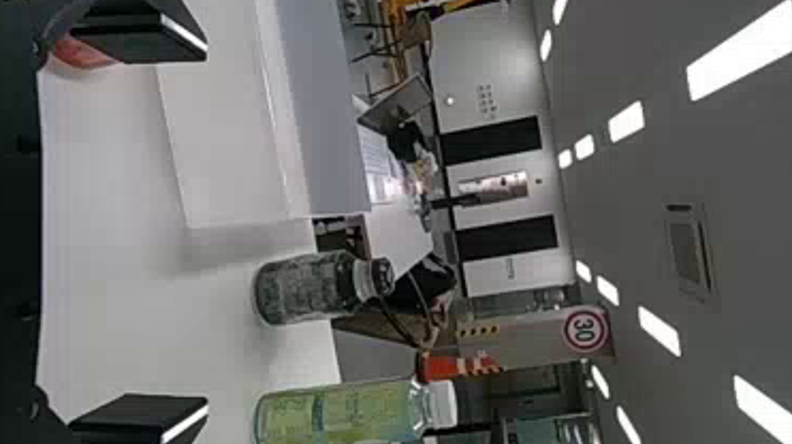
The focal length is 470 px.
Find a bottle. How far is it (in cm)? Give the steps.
Location: (374, 413)
Edge pixels: (254, 424), (456, 405)
Apparent size = sqrt((456 - 254)**2 + (424 - 405)**2) = 203 px
True size ~ 18.7 cm
Distance from the camera = focal length * true size / apparent size = 470 * 18.7 / 203 = 43.3 cm
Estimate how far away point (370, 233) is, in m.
1.339
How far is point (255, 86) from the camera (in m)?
0.363
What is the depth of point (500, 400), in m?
11.026
